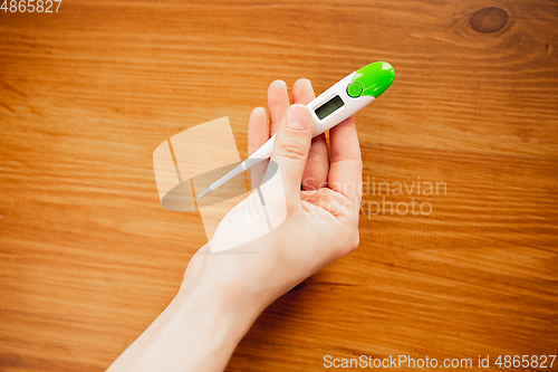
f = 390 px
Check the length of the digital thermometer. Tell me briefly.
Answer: Maybe 12.8 cm.
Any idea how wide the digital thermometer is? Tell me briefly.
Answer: Something like 1.8 cm.
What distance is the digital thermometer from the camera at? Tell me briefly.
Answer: Approximately 21.7 cm.
